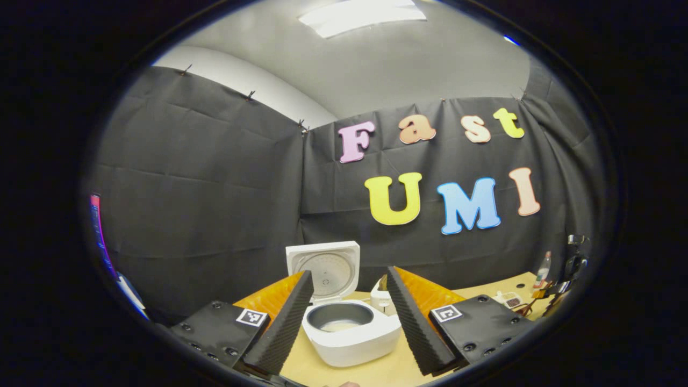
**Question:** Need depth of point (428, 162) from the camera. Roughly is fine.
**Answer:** 1.0 m.

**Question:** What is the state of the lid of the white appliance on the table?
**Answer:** The lid is raised open.

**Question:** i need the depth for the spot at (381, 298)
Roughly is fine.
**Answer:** 0.6 m.

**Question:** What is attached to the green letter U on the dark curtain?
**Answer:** The letter U is yellow rather than green, and nothing appears to be attached to it.

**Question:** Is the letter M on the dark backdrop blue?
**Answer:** Yes, it is blue.

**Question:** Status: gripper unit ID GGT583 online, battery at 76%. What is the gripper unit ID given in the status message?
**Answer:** GGT583

